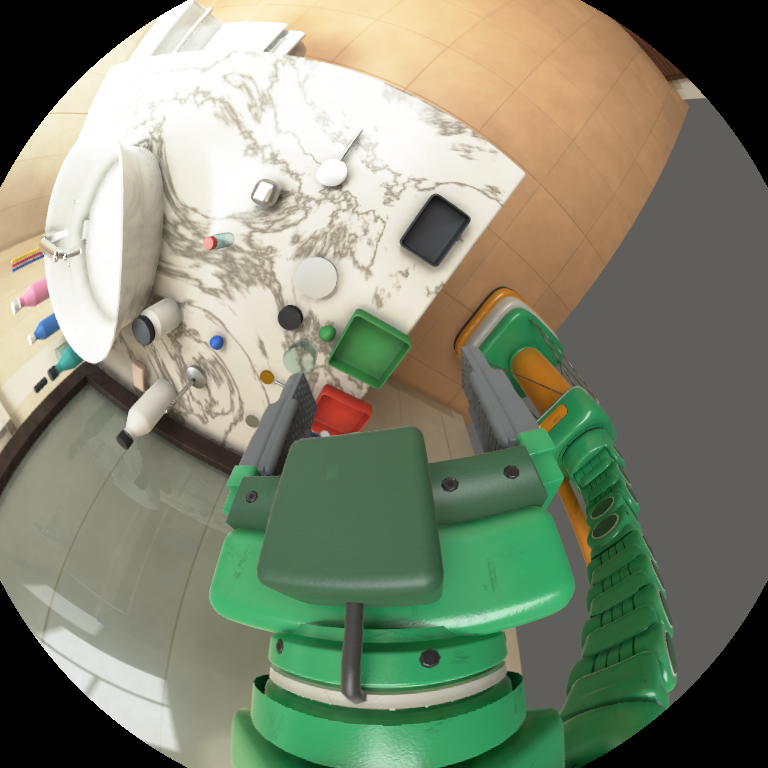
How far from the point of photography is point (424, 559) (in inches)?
1.25

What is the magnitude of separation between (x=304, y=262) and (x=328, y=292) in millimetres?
65

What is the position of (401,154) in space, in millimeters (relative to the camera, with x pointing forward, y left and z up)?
(280, -26, 341)

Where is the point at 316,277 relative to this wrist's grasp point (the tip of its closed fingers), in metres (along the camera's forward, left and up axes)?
(0.227, 0.109, 0.168)

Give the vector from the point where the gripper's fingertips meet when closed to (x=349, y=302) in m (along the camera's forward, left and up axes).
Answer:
(0.263, 0.058, 0.134)

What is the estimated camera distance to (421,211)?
316 millimetres

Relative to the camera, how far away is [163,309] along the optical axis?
36.3cm

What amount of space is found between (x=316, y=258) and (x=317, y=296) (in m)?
0.06

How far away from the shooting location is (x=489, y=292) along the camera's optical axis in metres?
1.21

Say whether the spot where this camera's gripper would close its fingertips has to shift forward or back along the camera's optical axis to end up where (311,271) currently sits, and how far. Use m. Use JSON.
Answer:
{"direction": "forward", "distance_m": 0.221}

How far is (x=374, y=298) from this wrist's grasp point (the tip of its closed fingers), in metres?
0.29

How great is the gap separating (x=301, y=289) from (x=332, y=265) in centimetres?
6.7

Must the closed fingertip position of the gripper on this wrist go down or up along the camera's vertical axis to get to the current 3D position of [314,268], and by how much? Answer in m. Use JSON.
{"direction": "up", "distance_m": 0.181}

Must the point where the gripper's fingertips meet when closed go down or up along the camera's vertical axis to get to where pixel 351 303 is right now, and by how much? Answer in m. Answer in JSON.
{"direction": "up", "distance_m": 0.132}

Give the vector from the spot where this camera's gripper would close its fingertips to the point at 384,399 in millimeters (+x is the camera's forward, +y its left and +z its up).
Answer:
(1156, -3, -82)

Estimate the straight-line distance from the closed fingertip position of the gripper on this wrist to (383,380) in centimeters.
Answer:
31.9

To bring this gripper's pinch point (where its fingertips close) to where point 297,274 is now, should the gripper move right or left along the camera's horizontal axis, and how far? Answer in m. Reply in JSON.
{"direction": "left", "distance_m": 0.141}

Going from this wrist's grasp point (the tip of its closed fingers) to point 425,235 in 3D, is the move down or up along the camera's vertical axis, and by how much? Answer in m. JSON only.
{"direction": "up", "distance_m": 0.225}

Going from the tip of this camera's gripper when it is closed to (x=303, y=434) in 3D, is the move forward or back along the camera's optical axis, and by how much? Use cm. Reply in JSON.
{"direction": "back", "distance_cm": 2.0}

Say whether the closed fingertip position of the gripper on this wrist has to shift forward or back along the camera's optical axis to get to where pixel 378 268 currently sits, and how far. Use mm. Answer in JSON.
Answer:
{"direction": "forward", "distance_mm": 230}
